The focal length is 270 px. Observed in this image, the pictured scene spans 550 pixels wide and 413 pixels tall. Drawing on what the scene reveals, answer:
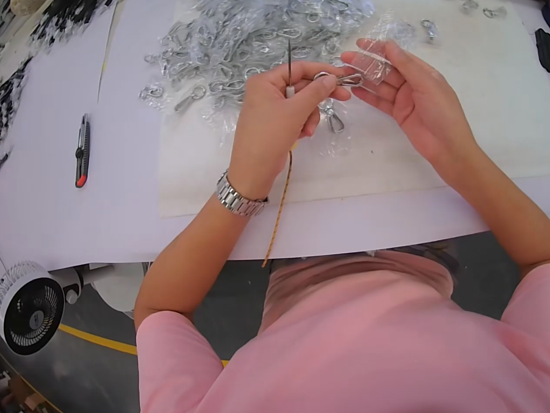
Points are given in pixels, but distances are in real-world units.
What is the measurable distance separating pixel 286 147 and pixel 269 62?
0.509 feet

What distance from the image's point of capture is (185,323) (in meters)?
0.315

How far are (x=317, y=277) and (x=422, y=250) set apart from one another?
206 mm

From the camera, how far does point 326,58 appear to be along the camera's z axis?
0.338m

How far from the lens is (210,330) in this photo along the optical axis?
1.144 m

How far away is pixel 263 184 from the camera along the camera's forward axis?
0.867 ft

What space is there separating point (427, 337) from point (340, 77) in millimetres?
291

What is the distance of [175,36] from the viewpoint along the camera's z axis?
15.62 inches

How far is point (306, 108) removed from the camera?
24.9 centimetres

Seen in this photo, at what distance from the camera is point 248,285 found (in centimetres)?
112.5

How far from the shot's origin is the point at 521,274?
250mm

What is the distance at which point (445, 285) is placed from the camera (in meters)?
0.419

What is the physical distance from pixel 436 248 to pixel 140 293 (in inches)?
19.61

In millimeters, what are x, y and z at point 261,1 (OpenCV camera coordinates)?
(-31, -292, 301)

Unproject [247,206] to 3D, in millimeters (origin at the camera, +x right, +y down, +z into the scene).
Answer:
(-28, 0, 269)

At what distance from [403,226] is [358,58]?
21.7 centimetres

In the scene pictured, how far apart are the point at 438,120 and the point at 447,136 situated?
1.8cm

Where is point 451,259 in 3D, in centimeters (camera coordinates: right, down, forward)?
(33.8, 10.6, 42.9)
